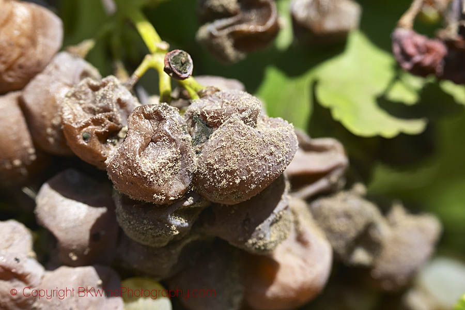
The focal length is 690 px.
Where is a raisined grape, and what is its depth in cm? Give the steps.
Pixel: (52, 100)
Edges: (39, 145), (67, 53)
Span in the image = √((67 − 39)² + (145 − 53)²) = 96 px
Physical span ≈ 1.3 cm
Depth = focal length × physical span ÷ span in the image = 690 × 1.3 ÷ 96 = 9.3 cm
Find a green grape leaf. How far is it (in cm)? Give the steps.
Pixel: (362, 91)
Edges: (340, 56), (393, 136)
Span in the image = √((393 − 340)² + (136 − 56)²) = 96 px
Physical span ≈ 1.7 cm
Depth = focal length × physical span ÷ span in the image = 690 × 1.7 ÷ 96 = 12.2 cm
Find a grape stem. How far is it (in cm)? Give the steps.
Pixel: (156, 58)
Edges: (127, 7), (191, 98)
Span in the image = √((191 − 127)² + (98 − 7)²) = 111 px
Physical span ≈ 1.5 cm
Depth = focal length × physical span ÷ span in the image = 690 × 1.5 ÷ 111 = 9.3 cm
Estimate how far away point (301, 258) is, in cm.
10.0
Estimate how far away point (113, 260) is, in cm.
9.5
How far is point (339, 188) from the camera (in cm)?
11.1
